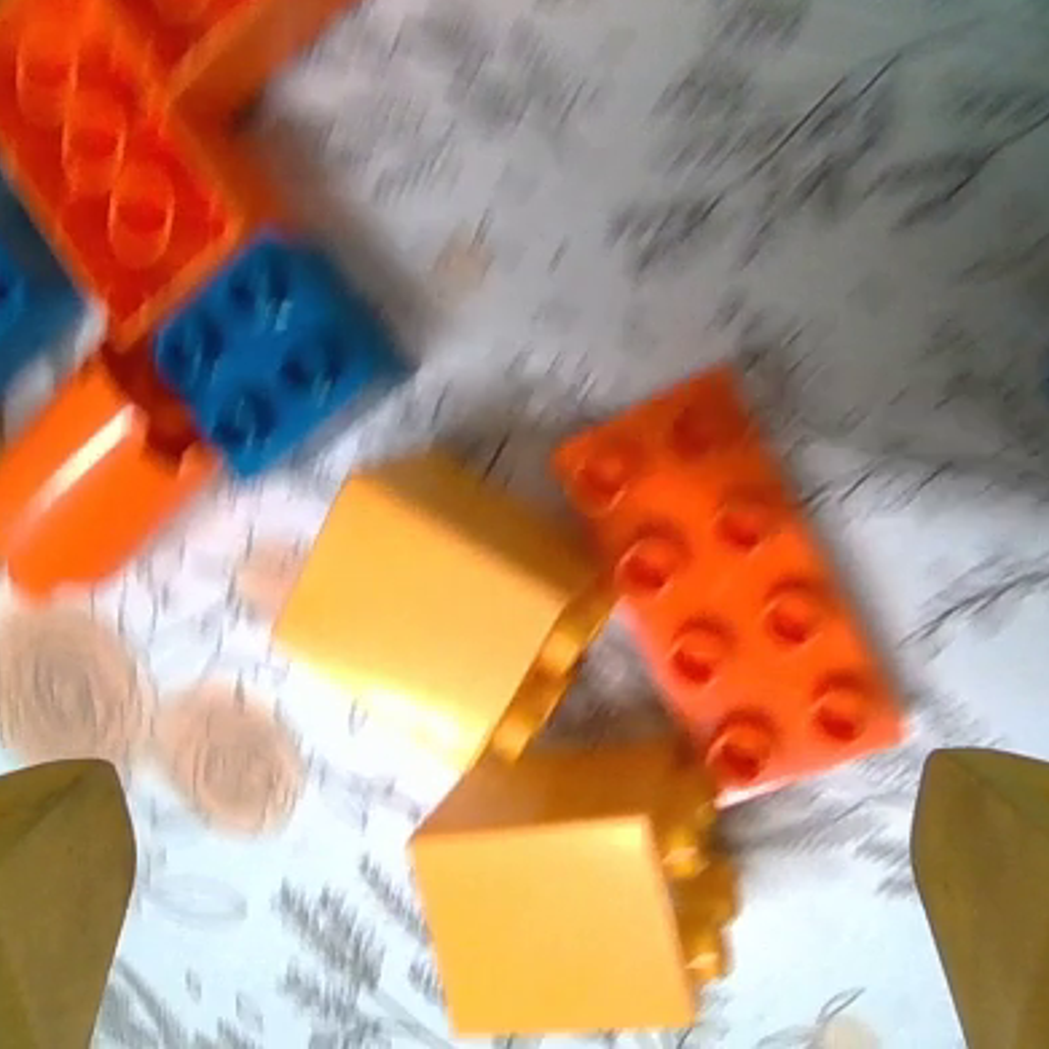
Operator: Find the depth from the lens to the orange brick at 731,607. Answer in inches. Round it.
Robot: 6
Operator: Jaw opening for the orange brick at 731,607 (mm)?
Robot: 32
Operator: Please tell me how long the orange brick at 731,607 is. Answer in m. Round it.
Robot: 0.06
